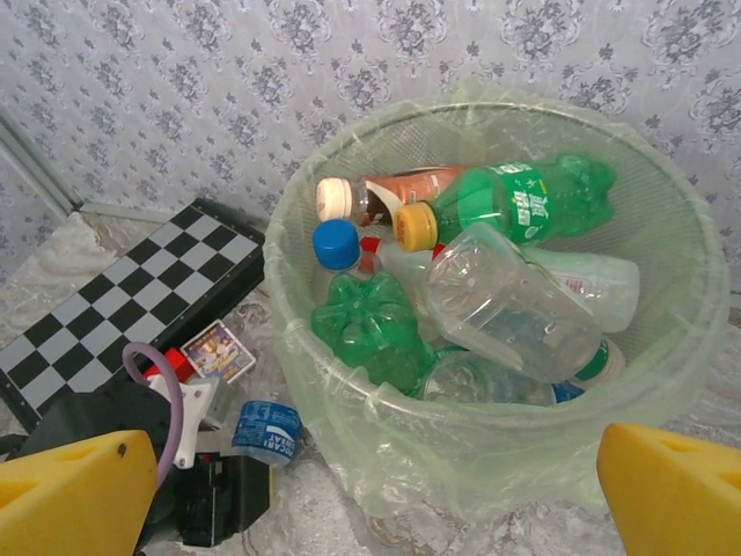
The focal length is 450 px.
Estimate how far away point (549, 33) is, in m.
0.395
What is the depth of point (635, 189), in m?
0.312
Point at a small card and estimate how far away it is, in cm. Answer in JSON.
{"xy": [217, 356], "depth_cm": 55.1}
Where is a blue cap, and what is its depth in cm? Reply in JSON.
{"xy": [336, 236], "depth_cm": 29.4}
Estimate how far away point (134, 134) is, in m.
0.655
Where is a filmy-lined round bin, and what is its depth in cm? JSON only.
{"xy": [479, 460], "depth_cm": 19.9}
